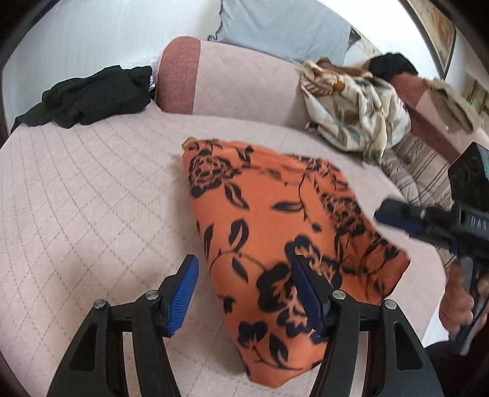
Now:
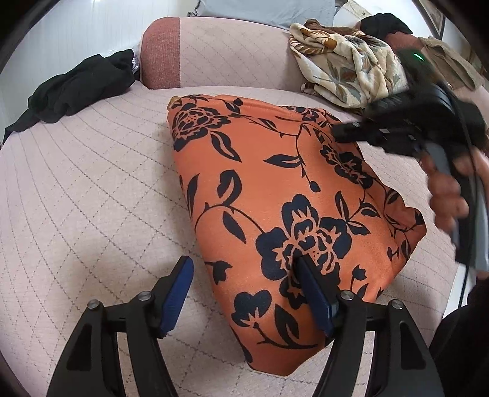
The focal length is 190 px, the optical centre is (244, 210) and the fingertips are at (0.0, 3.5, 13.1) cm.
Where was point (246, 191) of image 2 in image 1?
[252, 237]
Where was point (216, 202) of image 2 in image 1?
[227, 249]
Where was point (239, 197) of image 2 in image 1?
[246, 243]
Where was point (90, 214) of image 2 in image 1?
[107, 239]
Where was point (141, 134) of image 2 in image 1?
[156, 164]
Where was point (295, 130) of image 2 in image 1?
[299, 179]
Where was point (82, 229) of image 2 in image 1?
[99, 253]
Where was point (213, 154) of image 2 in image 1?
[226, 205]
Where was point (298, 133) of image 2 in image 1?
[301, 182]
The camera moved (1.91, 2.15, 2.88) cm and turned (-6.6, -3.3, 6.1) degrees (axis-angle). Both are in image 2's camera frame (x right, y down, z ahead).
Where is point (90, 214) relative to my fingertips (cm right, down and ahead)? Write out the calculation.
In image 1: (107, 239)
Lens distortion: too large to triangulate
Depth ≈ 13.4 cm
Right of the camera ≈ -14.3 cm
Down from the camera ≈ 0.4 cm
From the fingertips = (right, down, depth) − fingertips = (-14.3, 0.4, 13.4) − (0.0, 3.5, 13.1) = (-14.3, -3.1, 0.3) cm
Would closing now pinch that exact spot? no
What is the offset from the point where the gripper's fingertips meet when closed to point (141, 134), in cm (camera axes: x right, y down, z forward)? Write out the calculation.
In image 1: (156, 164)
Lens distortion: too large to triangulate
Depth ≈ 22.1 cm
Right of the camera ≈ -14.2 cm
Down from the camera ≈ -10.5 cm
From the fingertips = (right, down, depth) − fingertips = (-14.2, -10.5, 22.1) − (0.0, 3.5, 13.1) = (-14.2, -14.0, 9.0) cm
Would closing now pinch that exact spot? no
